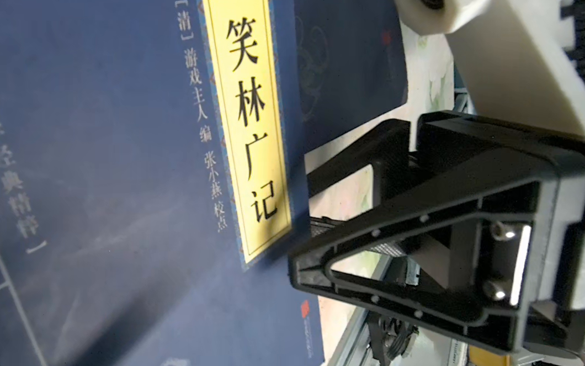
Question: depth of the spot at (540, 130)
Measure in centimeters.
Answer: 16.6

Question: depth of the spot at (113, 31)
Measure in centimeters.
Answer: 8.6

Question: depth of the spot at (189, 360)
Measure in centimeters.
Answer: 12.0

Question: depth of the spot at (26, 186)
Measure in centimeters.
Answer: 7.1

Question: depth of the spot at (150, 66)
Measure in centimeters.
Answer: 9.6

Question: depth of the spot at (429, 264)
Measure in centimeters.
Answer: 17.5

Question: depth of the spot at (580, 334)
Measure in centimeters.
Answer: 14.7

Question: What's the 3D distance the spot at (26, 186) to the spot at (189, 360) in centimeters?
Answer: 7.8

